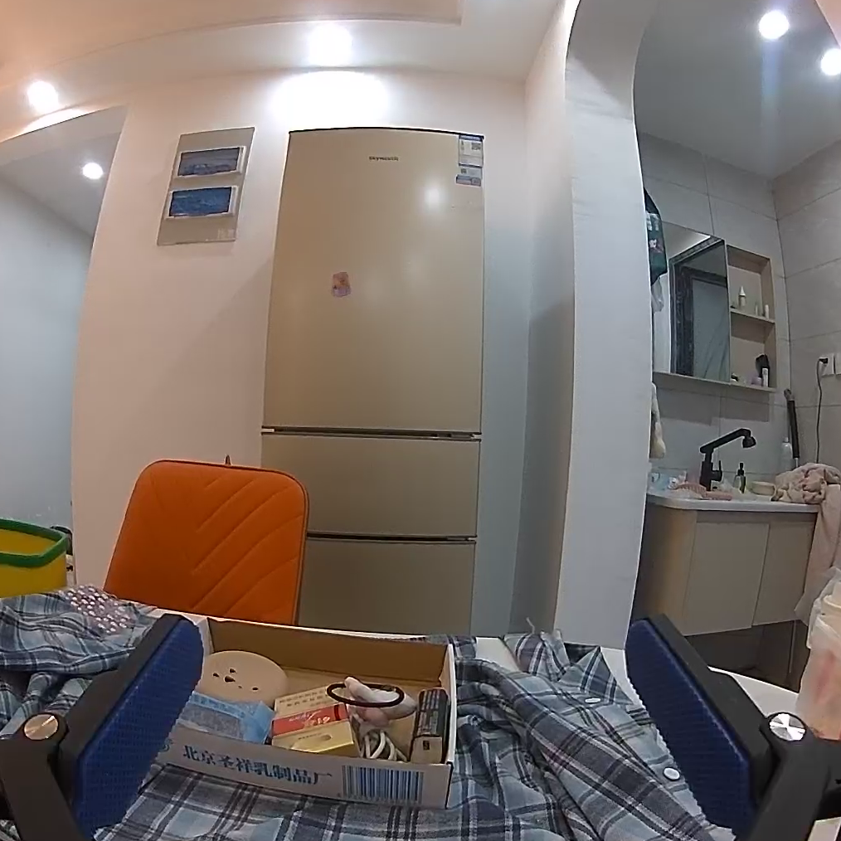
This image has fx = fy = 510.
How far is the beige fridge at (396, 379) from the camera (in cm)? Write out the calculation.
Real size ≈ 51.0 cm
Edge pixels: (266, 375), (481, 383)
Size in the image = √((481 − 266)² + (383 − 375)²) = 215 px
Depth = focal length × real size / size in the image = 510 × 51.0 / 215 = 121.0 cm
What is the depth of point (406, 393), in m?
1.180
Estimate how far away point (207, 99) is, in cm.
156.3
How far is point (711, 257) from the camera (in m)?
1.659
